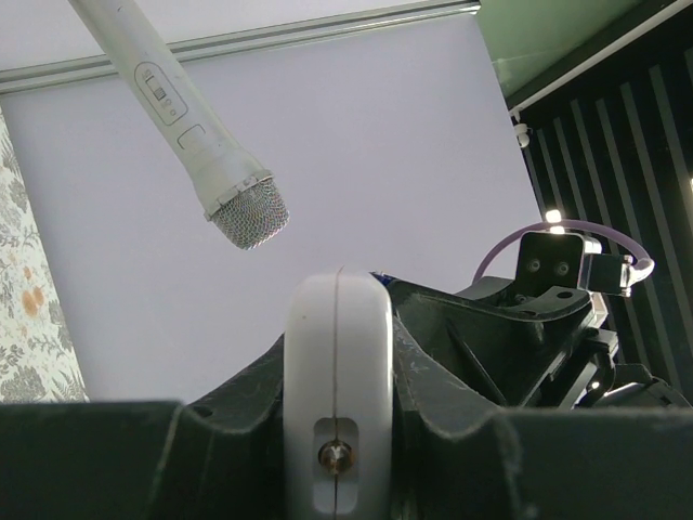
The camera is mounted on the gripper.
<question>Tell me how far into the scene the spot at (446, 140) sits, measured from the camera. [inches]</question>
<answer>roughly 37.8 in</answer>
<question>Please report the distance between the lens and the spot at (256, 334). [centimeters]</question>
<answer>roughly 87.0 cm</answer>
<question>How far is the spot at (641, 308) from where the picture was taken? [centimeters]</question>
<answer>roughly 229.0 cm</answer>
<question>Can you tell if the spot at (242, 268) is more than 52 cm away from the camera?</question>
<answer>yes</answer>
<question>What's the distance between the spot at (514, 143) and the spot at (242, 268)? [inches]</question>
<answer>roughly 24.6 in</answer>
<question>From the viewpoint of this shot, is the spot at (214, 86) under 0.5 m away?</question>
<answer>no</answer>
